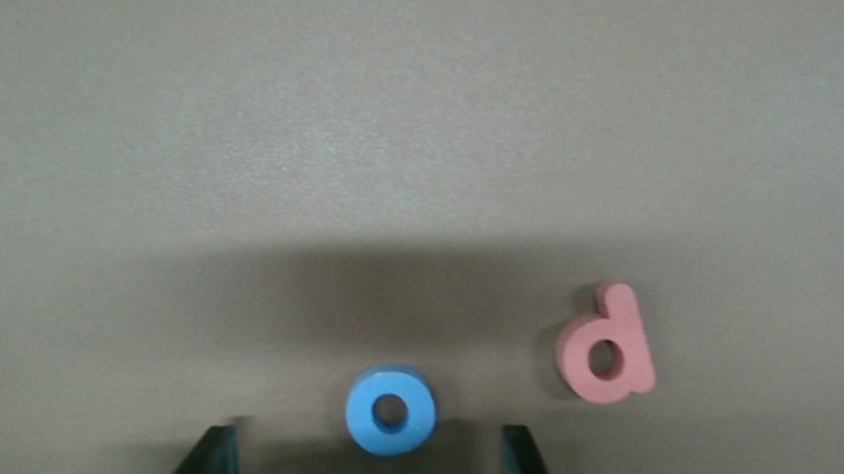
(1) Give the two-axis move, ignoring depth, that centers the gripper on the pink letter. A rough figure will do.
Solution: Right 0.07 metres / up 0.04 metres
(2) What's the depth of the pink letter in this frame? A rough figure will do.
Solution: Approximately 0.15 metres
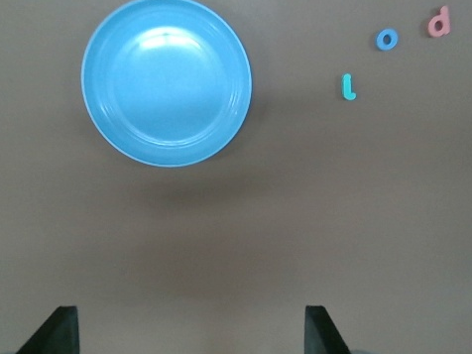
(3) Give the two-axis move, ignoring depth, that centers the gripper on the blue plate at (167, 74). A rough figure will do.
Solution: Left 0.05 metres / up 0.15 metres
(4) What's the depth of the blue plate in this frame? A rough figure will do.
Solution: Approximately 0.46 metres
